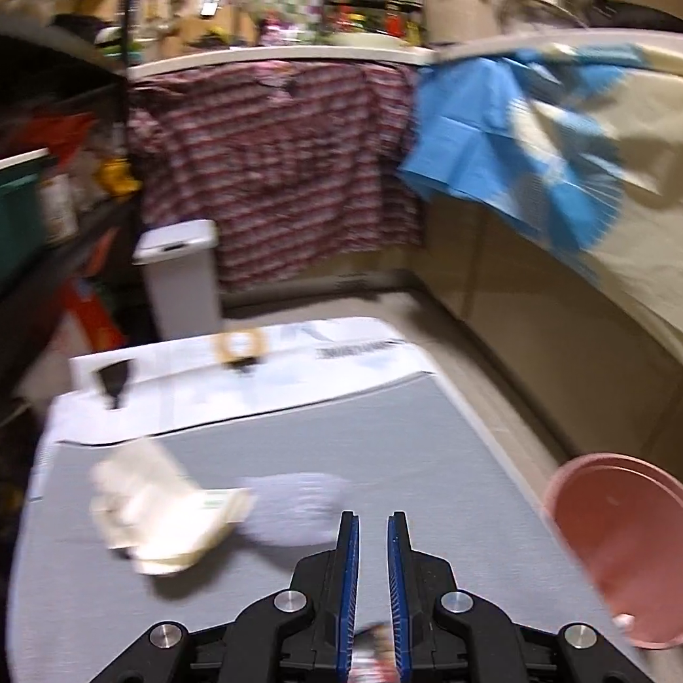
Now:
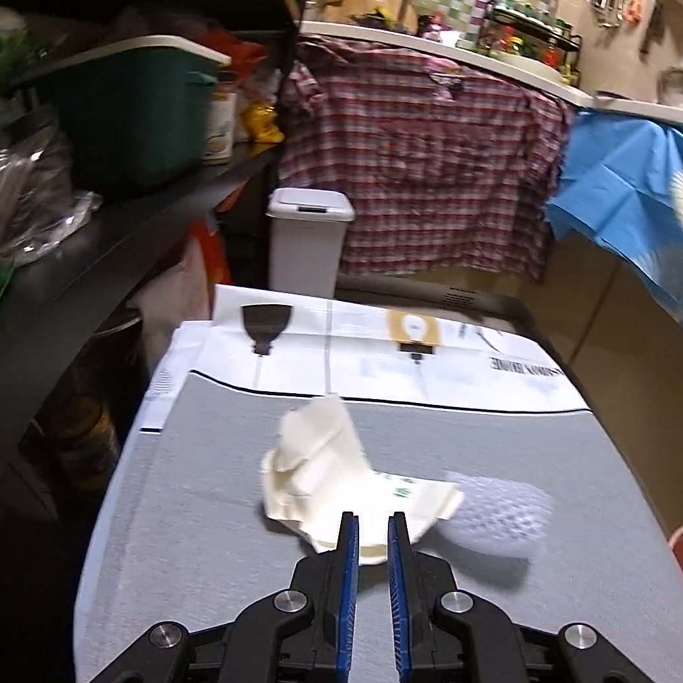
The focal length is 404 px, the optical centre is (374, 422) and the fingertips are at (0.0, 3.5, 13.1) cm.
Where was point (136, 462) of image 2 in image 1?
[29, 526]
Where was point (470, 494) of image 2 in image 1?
[262, 494]
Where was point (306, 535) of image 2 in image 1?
[139, 557]
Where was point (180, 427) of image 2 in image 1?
[52, 491]
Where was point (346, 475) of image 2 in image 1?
[171, 500]
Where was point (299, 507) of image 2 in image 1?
[129, 535]
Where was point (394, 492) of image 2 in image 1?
[205, 505]
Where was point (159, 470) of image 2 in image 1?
[42, 529]
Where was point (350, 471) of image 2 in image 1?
[173, 495]
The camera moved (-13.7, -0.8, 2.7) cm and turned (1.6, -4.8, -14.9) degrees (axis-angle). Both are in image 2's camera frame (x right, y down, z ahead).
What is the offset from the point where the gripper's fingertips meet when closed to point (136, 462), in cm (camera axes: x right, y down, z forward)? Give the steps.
In image 1: (29, 526)
Lens distortion: too large to triangulate
Estimated depth ≈ 27.0 cm
Right of the camera ≈ -18.3 cm
Down from the camera ≈ 3.0 cm
Offset = (right, down, depth) − fingertips = (-18.3, 3.0, 27.0) − (0.0, 3.5, 13.1) = (-18.3, -0.5, 13.9) cm
Would closing now pinch that exact spot? no
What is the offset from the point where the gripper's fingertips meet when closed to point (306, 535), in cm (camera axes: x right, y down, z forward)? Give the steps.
In image 1: (139, 557)
Lens distortion: too large to triangulate
Estimated depth ≈ 24.6 cm
Right of the camera ≈ -4.3 cm
Down from the camera ≈ 7.1 cm
Offset = (right, down, depth) − fingertips = (-4.3, 7.1, 24.6) − (0.0, 3.5, 13.1) = (-4.3, 3.6, 11.5) cm
Would closing now pinch that exact spot? no
